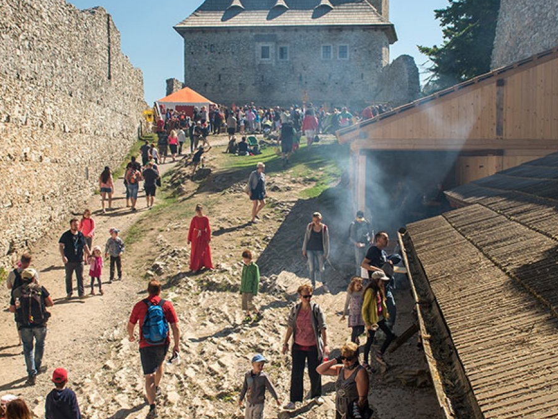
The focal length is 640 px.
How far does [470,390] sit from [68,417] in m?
4.62

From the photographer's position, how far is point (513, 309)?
494cm

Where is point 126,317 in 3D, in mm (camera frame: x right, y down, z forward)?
(-3001, 2117, 12643)

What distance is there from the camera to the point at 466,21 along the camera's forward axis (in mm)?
29524

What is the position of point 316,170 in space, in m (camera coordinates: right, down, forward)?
(1.32, -1.35, 22.29)

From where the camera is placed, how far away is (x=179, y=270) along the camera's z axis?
1511cm

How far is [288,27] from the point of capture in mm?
48571

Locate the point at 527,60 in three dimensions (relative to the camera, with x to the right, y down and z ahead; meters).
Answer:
(5.87, -3.51, 15.12)

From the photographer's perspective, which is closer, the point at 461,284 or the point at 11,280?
the point at 461,284

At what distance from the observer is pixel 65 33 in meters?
19.9

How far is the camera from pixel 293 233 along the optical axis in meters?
16.7

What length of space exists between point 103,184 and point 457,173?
10.8 metres

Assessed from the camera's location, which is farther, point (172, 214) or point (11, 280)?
point (172, 214)

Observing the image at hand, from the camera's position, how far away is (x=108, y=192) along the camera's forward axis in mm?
20520

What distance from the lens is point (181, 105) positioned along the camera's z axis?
3878cm

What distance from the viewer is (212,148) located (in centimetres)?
2900

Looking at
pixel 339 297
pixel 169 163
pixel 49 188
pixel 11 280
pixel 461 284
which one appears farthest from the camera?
pixel 169 163

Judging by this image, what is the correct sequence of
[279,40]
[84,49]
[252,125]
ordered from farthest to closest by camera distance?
[279,40] → [252,125] → [84,49]

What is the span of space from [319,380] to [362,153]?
888cm

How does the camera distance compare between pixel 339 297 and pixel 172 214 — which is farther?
pixel 172 214

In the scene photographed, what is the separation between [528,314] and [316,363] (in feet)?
13.7

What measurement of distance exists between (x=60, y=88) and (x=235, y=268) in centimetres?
877

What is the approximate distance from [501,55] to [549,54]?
664 cm
